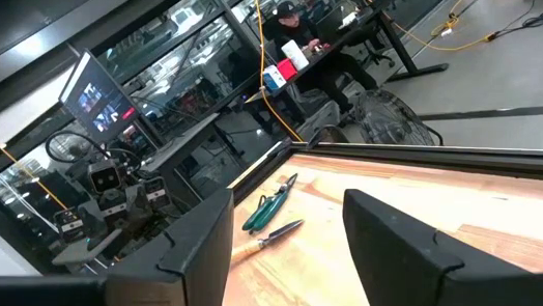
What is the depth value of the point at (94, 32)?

3.27 meters

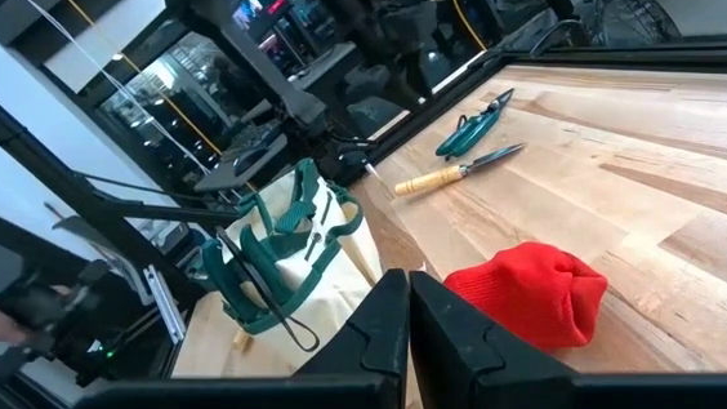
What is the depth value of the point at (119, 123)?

3.52 meters

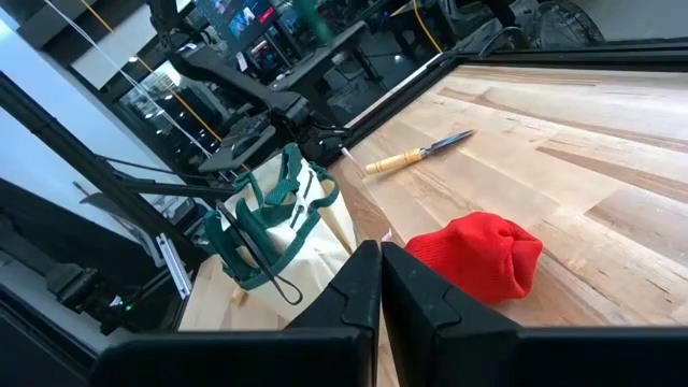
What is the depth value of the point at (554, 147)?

0.37 meters

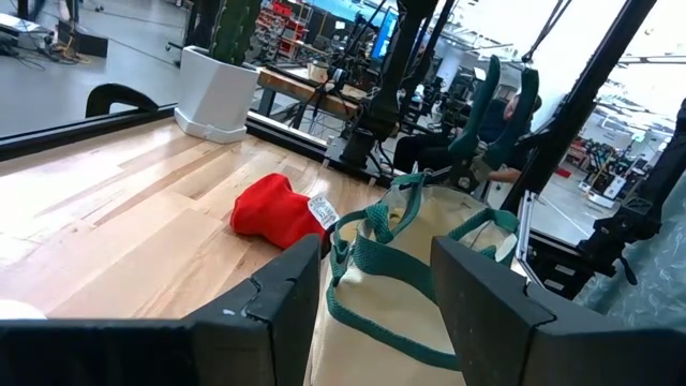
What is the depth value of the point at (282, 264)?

0.08 meters

